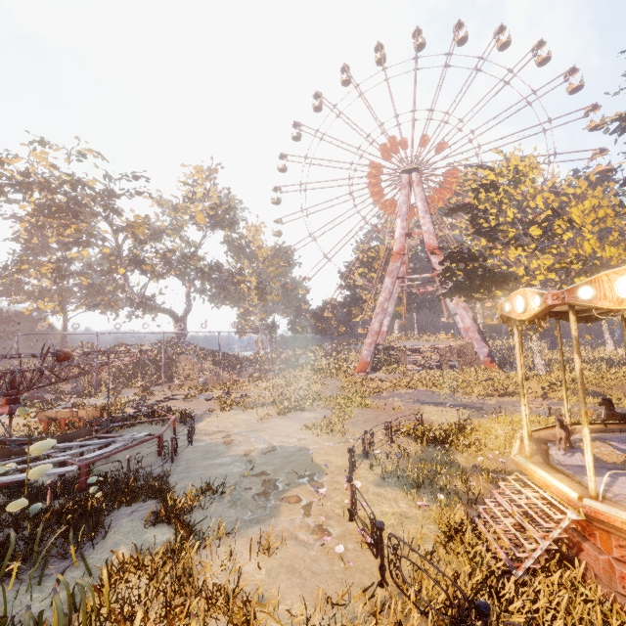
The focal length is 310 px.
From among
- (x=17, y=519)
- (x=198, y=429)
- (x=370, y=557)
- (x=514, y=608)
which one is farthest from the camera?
(x=198, y=429)

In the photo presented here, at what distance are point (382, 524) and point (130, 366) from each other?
131ft

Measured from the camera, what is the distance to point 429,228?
3984cm

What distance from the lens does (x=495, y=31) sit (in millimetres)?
41531

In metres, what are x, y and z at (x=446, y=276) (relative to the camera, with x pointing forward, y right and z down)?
(31.42, 13.40, -3.68)

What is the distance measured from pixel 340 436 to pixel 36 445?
10452mm

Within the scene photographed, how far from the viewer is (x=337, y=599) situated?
519 cm

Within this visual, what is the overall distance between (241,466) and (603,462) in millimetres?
10165

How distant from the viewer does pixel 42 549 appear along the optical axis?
279 inches

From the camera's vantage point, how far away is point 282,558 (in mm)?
6223

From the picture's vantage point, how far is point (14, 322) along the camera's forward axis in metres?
54.6

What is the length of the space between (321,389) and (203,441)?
13960 millimetres

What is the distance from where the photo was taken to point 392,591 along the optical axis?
531 centimetres

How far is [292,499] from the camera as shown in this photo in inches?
338

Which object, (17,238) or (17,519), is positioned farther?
(17,238)

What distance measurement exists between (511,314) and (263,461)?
9.36m

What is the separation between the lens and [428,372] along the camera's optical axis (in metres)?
36.5

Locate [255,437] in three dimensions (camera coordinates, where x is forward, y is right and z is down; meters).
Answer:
(14.32, -2.62, 5.71)

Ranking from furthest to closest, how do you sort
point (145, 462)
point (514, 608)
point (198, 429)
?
1. point (198, 429)
2. point (145, 462)
3. point (514, 608)

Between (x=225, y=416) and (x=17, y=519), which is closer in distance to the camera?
(x=17, y=519)

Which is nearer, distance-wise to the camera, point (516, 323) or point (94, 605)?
point (94, 605)

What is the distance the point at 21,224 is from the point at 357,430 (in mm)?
43403

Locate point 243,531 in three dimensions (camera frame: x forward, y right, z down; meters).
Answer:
(7.17, -1.60, 5.01)
